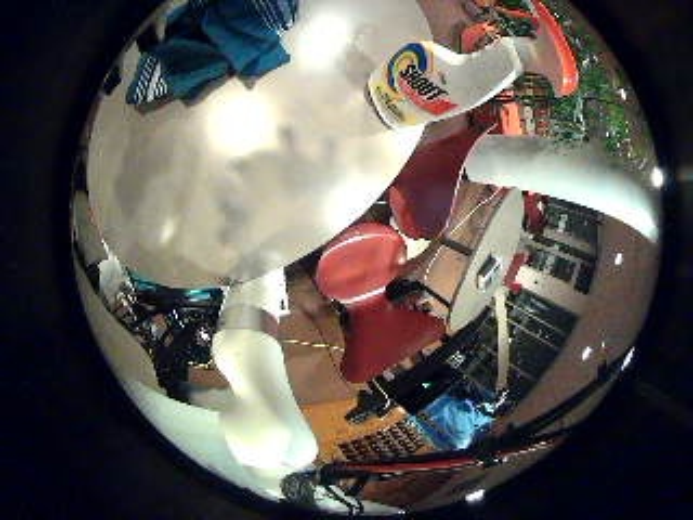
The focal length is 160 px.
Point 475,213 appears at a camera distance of 203 centimetres.
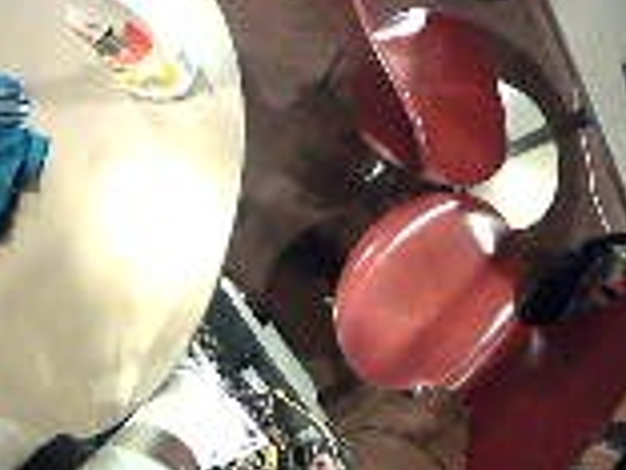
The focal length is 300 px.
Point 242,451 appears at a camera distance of 37 centimetres.
